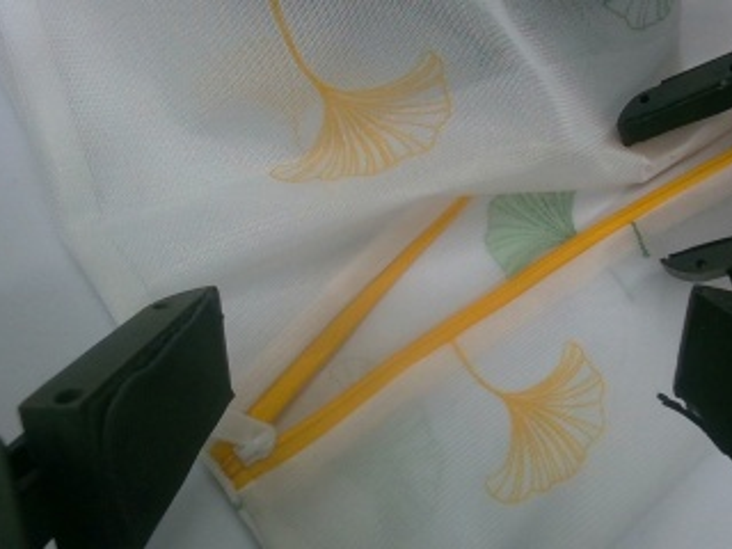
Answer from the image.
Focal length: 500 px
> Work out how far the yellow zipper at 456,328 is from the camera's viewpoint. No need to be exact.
16 cm.
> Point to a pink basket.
No pink basket in this image.
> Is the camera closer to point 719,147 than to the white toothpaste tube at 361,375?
Not in this picture.
